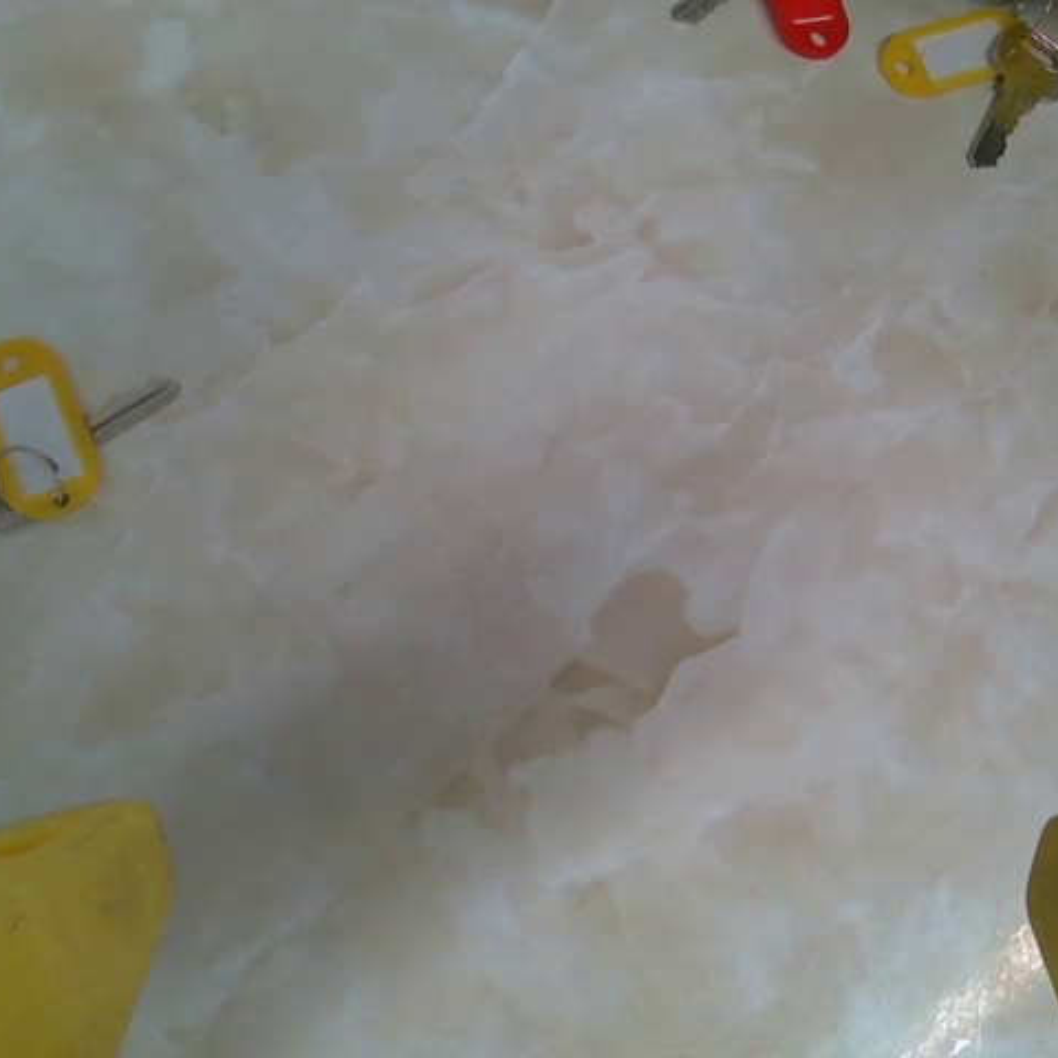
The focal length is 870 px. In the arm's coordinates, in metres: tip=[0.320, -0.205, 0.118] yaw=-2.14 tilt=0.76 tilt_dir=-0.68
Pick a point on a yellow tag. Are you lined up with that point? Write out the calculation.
Yellow tag: at (929, 60)
Spot straight below the gripper: (550, 828)
Error right in the picture: about 0.108 m
Error up in the picture: about 0.217 m
Picture right, in the arm's axes = (cos(yaw), sin(yaw)) = (cos(-2.14), sin(-2.14)) = (-0.539, -0.842)
Picture up, in the arm's axes = (-sin(yaw), cos(yaw)) = (0.842, -0.539)
Move = error right * picture right + error up * picture up = 0.108 * (-0.539, -0.842) + 0.217 * (0.842, -0.539) = (0.125, -0.208) m
Goal = tip + move = (0.320, -0.205) + (0.125, -0.208) = (0.445, -0.413) m
Distance to move = sqrt(0.125^2 + (-0.208)^2) = 0.243 m
Lined up (within 0.02 m)? 0.243 >= 0.02, so no
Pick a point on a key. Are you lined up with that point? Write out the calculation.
Key: at (1037, 67)
Spot straight below the gripper: (550, 828)
Error right in the picture: about 0.142 m
Error up in the picture: about 0.218 m
Picture right, in the arm's axes = (cos(yaw), sin(yaw)) = (cos(-2.14), sin(-2.14)) = (-0.539, -0.842)
Picture up, in the arm's axes = (-sin(yaw), cos(yaw)) = (0.842, -0.539)
Move = error right * picture right + error up * picture up = 0.142 * (-0.539, -0.842) + 0.218 * (0.842, -0.539) = (0.107, -0.237) m
Goal = tip + move = (0.320, -0.205) + (0.107, -0.237) = (0.427, -0.442) m
Distance to move = sqrt(0.107^2 + (-0.237)^2) = 0.260 m
Lined up (within 0.02 m)? 0.260 >= 0.02, so no
